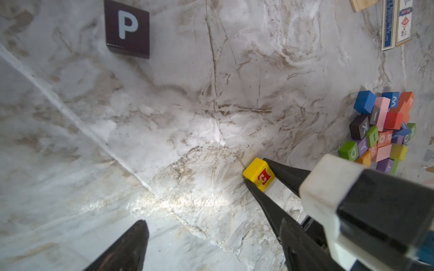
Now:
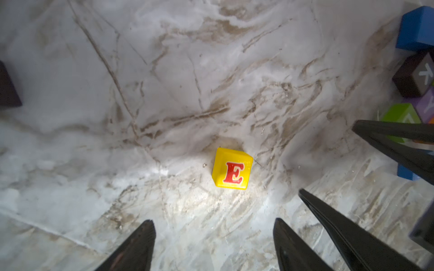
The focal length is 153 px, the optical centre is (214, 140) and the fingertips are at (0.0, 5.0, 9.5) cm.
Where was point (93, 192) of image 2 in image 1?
[171, 143]
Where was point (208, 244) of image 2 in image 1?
[232, 209]
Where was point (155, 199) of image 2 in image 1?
[210, 162]
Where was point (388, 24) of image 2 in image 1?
[352, 93]
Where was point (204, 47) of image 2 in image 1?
[269, 67]
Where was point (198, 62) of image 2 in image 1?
[263, 75]
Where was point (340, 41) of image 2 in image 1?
[332, 94]
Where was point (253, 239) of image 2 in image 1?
[260, 211]
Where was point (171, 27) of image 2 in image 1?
[256, 48]
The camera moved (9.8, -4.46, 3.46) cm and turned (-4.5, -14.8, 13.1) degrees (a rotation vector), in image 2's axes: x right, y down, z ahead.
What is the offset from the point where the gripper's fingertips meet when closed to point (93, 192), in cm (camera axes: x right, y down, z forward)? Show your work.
Same point in image 1: (171, 143)
Lens distortion: small
With the camera's turn undone = (171, 143) rotated by (4.5, 14.8, -13.1) degrees = (212, 136)
Shift in x = 212 - 93 = 119 px
Pixels from centre = 212 - 214 = -2 px
Depth = (focal length × move right - pixels from centre × move ahead) / shift = (153 × 9.8 - (-2) × 3.46) / 119 = (1499.4 - (-6.92)) / 119 = 1506.32 / 119 = 12.7 cm
Right of the camera ≈ -10.1 cm
Down from the camera ≈ 4.0 cm
Offset = (right, down, depth) - fingertips = (-10.1, 4.0, 12.7) - (0.0, 5.0, 9.5) = (-10.1, -1.0, 3.2) cm
If I closed now, would that point be between the fingertips? no
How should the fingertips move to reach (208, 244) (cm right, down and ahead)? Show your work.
Same point in image 1: (232, 209)
Lens distortion: small
With the camera's turn undone = (232, 209) rotated by (4.5, 14.8, -13.1) degrees = (288, 189)
Shift in x = 288 - 208 = 80 px
Pixels from centre = 288 - 214 = 74 px
Depth = (focal length × move right - pixels from centre × move ahead) / shift = (153 × 9.8 - 74 × 3.46) / 80 = (1499.4 - 256.04) / 80 = 1243.36 / 80 = 15.5 cm
Right of the camera ≈ -0.6 cm
Down from the camera ≈ 9.9 cm
Offset = (right, down, depth) - fingertips = (-0.6, 9.9, 15.5) - (0.0, 5.0, 9.5) = (-0.6, 4.9, 6.0) cm
If I closed now, would that point be between the fingertips? no
